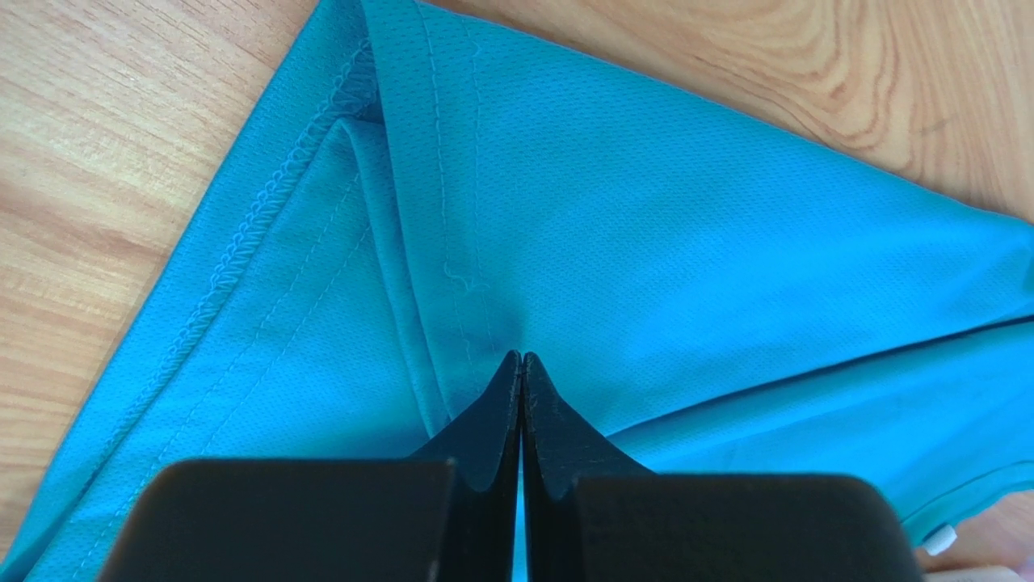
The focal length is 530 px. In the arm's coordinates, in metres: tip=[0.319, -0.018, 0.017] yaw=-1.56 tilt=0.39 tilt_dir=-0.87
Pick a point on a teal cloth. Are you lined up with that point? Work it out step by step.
Teal cloth: at (680, 230)
Where the gripper would land: (512, 343)
Offset right in the picture ≈ 0.047 m
Offset up in the picture ≈ 0.032 m
Picture right, in the arm's axes = (cos(yaw), sin(yaw)) = (cos(-1.56), sin(-1.56)) = (0.011, -1.000)
Picture up, in the arm's axes = (-sin(yaw), cos(yaw)) = (1.000, 0.011)
Move = offset right × picture right + offset up × picture up = 0.047 × (0.011, -1.000) + 0.032 × (1.000, 0.011) = (0.033, -0.047) m
New position = tip + move = (0.319, -0.018) + (0.033, -0.047) = (0.352, -0.065) m
Length of the move = √(0.033² + (-0.047)²) = 0.057 m
Lined up (within 0.02 m)? 0.057 ≥ 0.02, so no
